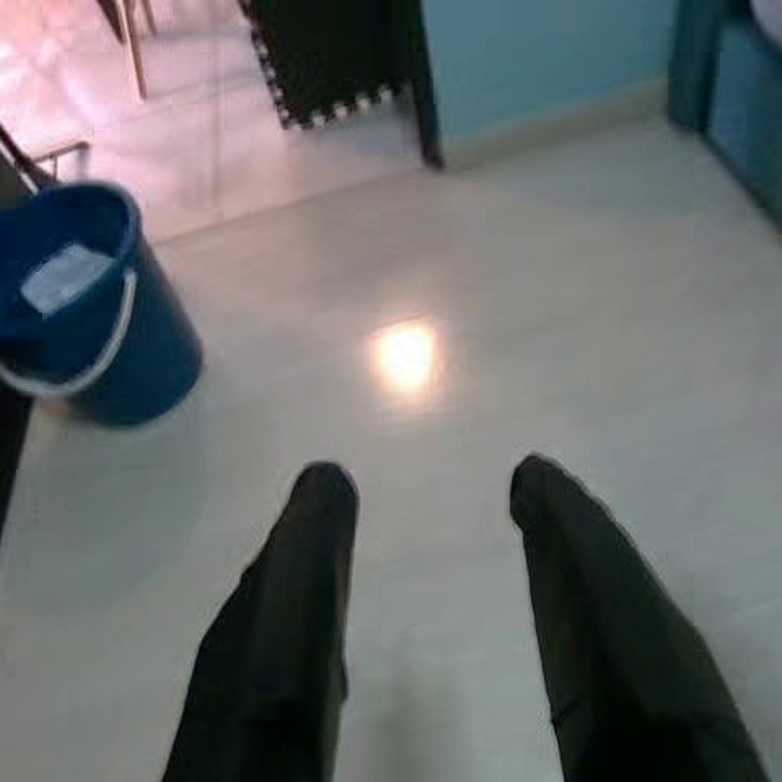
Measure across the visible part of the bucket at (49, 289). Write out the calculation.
True size ≈ 33.1 cm
Opposite edges: (12, 209), (113, 424)
Apparent size = √((113 - 12)² + (424 - 209)²) = 238 px
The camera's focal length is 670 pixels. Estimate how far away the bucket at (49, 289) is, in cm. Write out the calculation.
Depth = focal length × true size / apparent size = 670 × 33.1 / 238 = 93.2 cm
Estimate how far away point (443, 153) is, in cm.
116.4
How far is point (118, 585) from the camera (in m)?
0.85
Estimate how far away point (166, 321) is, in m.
0.93
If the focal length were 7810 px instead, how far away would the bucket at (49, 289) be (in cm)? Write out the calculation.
Depth = focal length × true size / apparent size = 7810 × 33.1 / 238 = 1086.2 cm
